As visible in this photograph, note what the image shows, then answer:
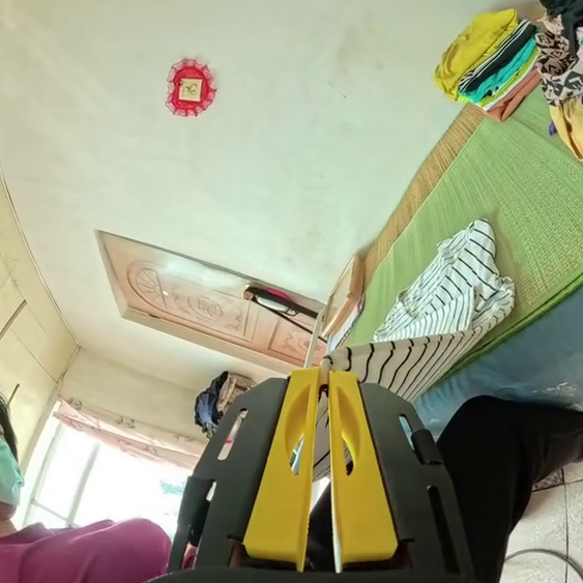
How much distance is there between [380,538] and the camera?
0.151 ft

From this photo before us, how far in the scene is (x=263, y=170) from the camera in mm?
1533

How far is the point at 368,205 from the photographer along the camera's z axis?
1.515 metres

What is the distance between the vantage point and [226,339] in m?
2.914

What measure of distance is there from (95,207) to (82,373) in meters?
2.795

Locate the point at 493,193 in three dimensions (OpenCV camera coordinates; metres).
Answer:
(0.498, -0.287, 0.632)

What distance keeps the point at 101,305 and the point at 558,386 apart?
11.689 ft

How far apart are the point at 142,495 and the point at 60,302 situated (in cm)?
267.4

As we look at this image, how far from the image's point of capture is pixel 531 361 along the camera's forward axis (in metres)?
0.371

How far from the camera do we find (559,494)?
46.3cm

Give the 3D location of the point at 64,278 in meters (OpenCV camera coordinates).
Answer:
(-2.436, -0.314, 2.669)

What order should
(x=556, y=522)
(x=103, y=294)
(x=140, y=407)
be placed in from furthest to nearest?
1. (x=140, y=407)
2. (x=103, y=294)
3. (x=556, y=522)

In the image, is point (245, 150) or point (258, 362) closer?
point (245, 150)

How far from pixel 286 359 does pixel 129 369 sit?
2419 millimetres

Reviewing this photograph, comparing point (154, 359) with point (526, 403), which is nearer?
point (526, 403)

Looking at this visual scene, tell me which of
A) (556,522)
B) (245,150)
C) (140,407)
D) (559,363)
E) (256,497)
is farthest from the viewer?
(140,407)

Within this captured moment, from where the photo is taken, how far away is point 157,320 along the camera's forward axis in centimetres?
293.4

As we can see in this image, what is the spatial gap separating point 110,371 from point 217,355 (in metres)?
1.977

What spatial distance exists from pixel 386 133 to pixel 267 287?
1.298 metres

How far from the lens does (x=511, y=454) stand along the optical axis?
0.316 m

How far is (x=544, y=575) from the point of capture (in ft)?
1.069

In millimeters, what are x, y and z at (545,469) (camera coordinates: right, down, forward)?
(500, 307, 347)

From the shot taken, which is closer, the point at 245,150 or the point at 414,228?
the point at 414,228
